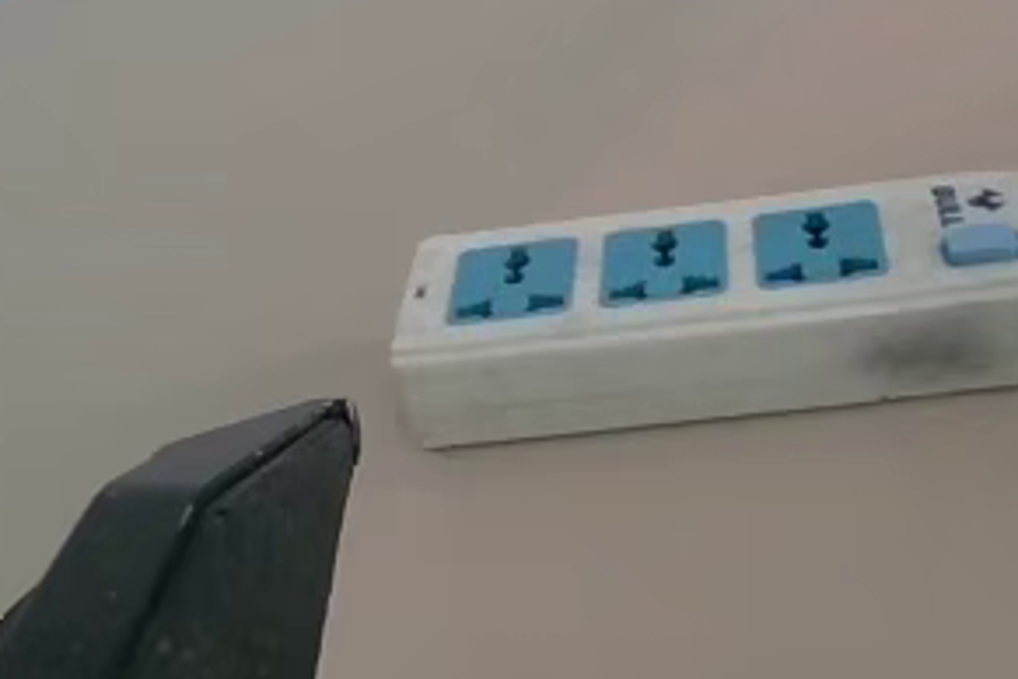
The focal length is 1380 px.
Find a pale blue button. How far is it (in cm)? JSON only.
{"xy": [974, 243], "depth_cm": 35.1}
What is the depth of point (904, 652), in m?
0.30
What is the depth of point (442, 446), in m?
0.38
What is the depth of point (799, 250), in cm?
36.2
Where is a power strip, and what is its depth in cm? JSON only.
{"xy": [879, 288], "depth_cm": 34.7}
